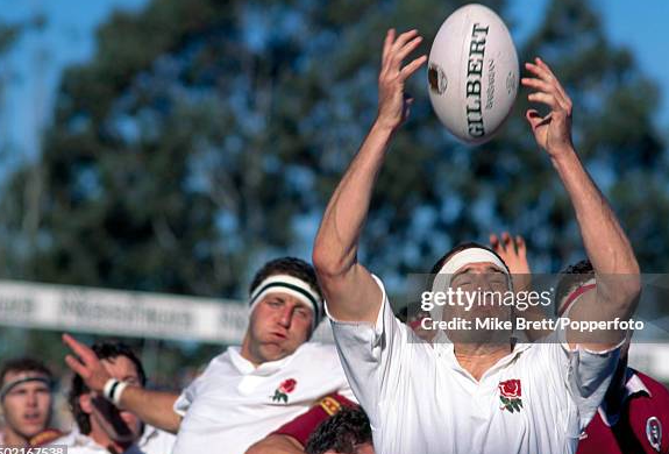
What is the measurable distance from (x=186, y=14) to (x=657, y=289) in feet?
155

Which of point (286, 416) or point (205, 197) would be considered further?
point (205, 197)

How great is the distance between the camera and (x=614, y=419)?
29.0 feet

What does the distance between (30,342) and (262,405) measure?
53429 mm

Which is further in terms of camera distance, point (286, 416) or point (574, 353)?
point (286, 416)

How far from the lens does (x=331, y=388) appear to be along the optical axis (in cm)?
1045

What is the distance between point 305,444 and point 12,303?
35.8 metres

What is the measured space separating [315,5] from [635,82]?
917cm

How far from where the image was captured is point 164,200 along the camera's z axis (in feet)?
213

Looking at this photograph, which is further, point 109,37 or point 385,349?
point 109,37

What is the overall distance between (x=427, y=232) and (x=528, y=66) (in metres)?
56.4

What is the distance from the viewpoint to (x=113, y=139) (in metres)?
67.1

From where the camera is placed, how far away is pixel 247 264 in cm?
6295

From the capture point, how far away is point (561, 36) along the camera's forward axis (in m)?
65.5

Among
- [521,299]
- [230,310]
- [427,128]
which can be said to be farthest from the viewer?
[427,128]

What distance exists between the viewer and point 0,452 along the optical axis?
13382 millimetres

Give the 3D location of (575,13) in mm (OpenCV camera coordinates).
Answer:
(6671, -5914, 65415)

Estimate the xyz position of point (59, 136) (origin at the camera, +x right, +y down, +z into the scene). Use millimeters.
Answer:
(-7758, -2548, 66780)

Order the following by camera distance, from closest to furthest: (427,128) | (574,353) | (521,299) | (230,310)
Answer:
(574,353), (521,299), (230,310), (427,128)

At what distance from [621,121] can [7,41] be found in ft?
61.9

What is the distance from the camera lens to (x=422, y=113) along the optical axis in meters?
62.3

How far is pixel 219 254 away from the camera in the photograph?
6495 cm

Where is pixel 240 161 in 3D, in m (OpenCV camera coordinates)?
(-2.57, -1.79, 64.39)
